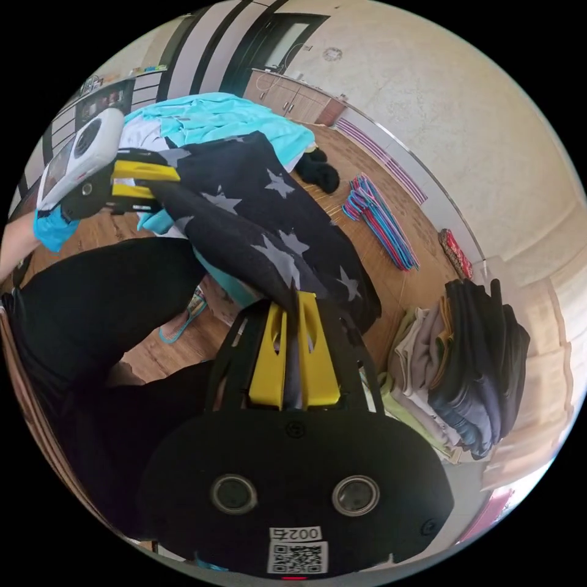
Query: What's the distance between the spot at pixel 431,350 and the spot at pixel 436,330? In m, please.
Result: It's about 0.064 meters.
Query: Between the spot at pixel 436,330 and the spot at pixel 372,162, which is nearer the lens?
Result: The spot at pixel 436,330, it seems.
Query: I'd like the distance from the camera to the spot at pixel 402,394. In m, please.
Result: About 0.316 meters from the camera.
